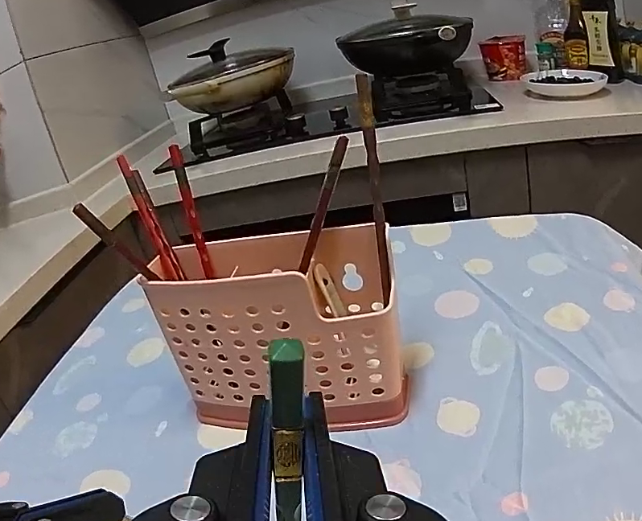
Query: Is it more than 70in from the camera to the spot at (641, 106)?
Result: nope
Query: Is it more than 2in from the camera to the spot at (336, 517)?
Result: yep
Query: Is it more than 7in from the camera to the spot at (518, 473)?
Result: yep
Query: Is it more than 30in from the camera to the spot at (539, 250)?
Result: nope
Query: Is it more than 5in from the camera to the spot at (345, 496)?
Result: nope
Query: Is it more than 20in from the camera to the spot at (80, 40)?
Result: yep
